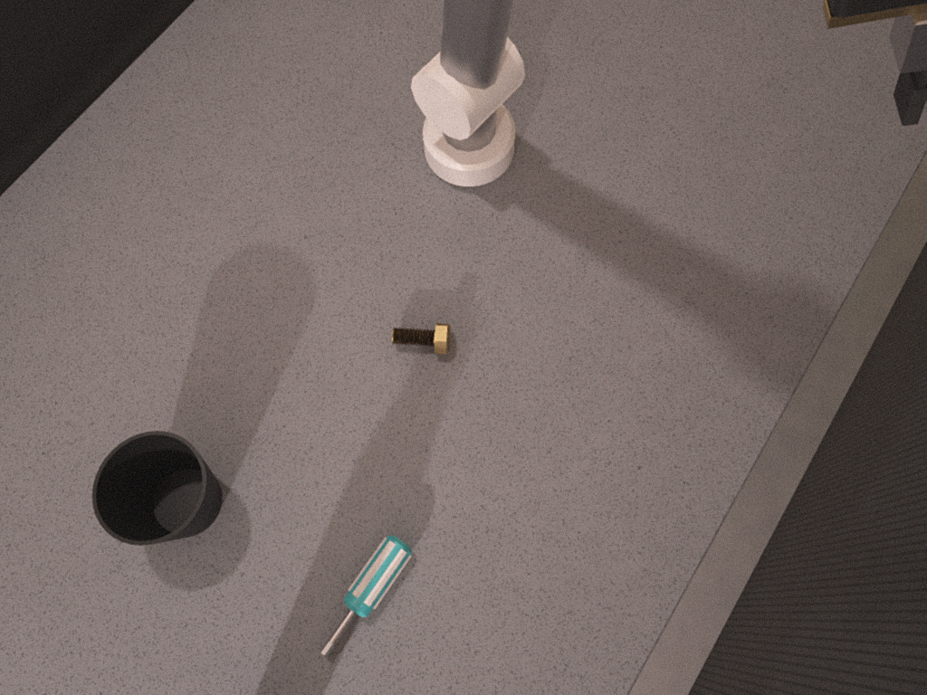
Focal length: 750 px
Operator: Estimate the distance that separates the spot at pixel (318, 563) and the bolt at (425, 337).
Robot: 0.208 m
Operator: How far is the screwdriver at (371, 584) from me, looking through this camera?
Robot: 0.583 m
Operator: Give me the range from the camera to the spot at pixel (445, 346).
Robot: 0.652 m
Operator: Estimate, in the real 3D scene, the distance from the cup at (155, 490) to the screwdriver at (371, 584).
Robot: 0.203 m
Operator: Let me know the depth of the bolt at (425, 337).
Robot: 0.657 m
Operator: Is the cup at (155, 490) nearer to the camera than the spot at pixel (923, 100), or the other way round?
Robot: the spot at pixel (923, 100)
Operator: What depth does the camera see the spot at pixel (246, 371) at?
Robot: 0.669 m
Operator: Given the spot at pixel (318, 563) and the spot at pixel (767, 80), return the one farther from the camera.
Robot: the spot at pixel (767, 80)
